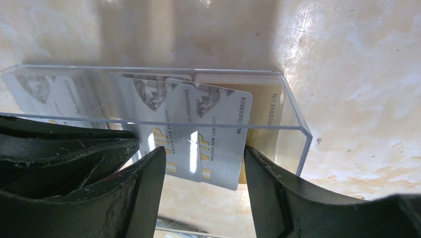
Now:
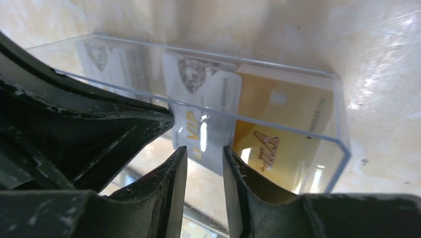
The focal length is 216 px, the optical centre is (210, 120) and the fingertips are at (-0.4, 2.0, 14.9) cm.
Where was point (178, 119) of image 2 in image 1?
[145, 138]
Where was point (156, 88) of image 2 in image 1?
[112, 112]
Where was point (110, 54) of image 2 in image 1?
[53, 83]
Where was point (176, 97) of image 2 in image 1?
[140, 117]
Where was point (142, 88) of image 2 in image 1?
[97, 114]
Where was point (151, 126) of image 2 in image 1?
[118, 154]
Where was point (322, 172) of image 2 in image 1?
[285, 156]
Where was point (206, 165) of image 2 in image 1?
[181, 175]
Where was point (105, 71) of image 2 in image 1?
[48, 103]
